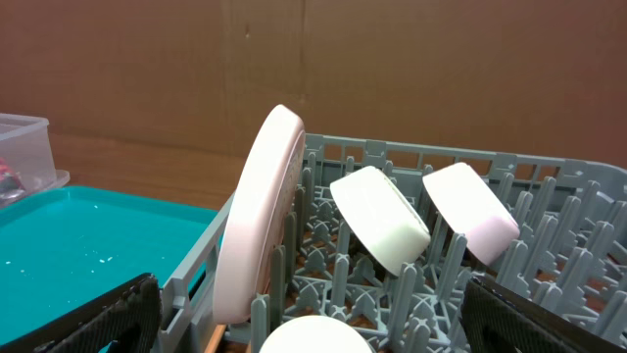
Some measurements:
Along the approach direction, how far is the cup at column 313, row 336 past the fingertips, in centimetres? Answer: 3.6 cm
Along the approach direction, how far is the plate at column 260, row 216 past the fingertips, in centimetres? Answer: 8.7 cm
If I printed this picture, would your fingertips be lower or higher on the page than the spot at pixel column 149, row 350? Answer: Higher
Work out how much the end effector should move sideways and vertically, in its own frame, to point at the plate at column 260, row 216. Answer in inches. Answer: Left: 1.2 in, down: 1.1 in
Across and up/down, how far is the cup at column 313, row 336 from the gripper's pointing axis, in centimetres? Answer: Right: 0.2 cm, down: 6.5 cm
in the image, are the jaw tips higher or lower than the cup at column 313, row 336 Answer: Higher
